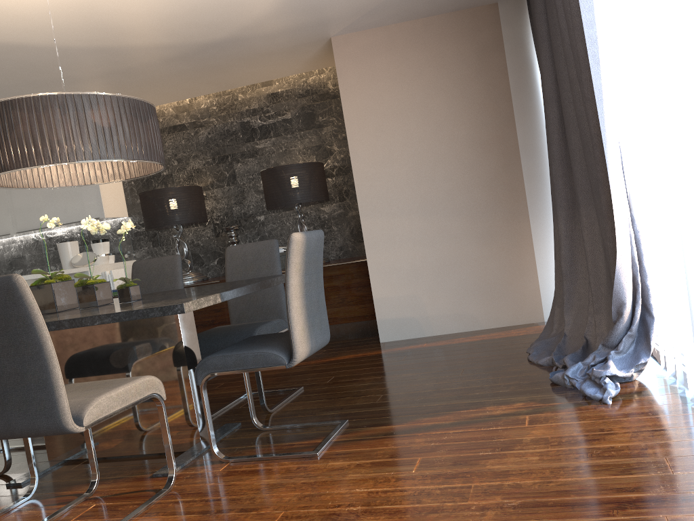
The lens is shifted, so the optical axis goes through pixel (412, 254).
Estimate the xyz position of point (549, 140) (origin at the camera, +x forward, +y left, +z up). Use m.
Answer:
(3.70, -0.85, 0.71)

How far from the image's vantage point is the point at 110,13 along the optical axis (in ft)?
12.1

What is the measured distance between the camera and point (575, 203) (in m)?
3.66

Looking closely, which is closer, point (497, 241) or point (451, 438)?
point (451, 438)

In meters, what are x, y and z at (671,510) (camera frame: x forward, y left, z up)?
(1.71, -0.74, -0.73)

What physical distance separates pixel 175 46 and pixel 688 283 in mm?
3902

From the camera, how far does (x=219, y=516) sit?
2.13 metres

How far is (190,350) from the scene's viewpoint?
113 inches

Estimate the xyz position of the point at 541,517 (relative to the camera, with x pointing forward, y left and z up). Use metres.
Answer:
(1.78, -0.38, -0.78)

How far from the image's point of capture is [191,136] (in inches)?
243

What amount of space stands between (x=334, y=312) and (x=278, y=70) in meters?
2.27

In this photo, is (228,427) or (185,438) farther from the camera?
(228,427)

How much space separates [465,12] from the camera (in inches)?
182

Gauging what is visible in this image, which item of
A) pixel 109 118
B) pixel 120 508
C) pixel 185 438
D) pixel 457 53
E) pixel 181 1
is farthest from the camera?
pixel 457 53

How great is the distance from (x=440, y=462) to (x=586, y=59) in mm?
1916

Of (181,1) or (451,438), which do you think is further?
(181,1)

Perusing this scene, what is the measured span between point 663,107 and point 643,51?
24cm

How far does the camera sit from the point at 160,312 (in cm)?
231

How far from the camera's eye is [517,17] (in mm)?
4576

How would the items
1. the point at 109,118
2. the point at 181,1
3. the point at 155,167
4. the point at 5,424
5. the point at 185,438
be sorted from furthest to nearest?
the point at 181,1 → the point at 155,167 → the point at 185,438 → the point at 109,118 → the point at 5,424

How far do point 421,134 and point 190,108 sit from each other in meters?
2.82

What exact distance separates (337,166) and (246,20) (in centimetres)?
193

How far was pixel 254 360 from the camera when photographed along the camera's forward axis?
258cm
